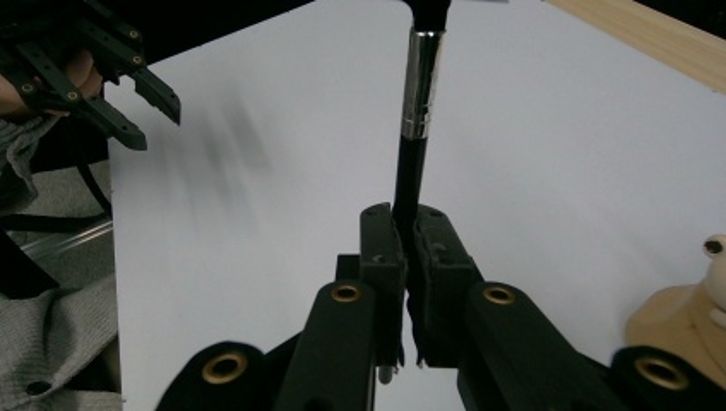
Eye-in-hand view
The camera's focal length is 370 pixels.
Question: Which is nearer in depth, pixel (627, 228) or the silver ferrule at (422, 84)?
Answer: The silver ferrule at (422, 84) is in front.

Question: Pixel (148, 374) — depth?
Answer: Roughly 24.9 centimetres from the viewpoint.

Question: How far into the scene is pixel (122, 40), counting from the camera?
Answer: Depth: 27.0 centimetres.

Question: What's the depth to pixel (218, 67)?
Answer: That's 45.5 centimetres.

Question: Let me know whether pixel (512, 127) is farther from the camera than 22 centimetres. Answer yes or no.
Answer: yes

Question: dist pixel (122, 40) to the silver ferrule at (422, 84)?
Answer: Just about 28.6 centimetres.

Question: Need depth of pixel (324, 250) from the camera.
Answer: Around 27.9 centimetres.

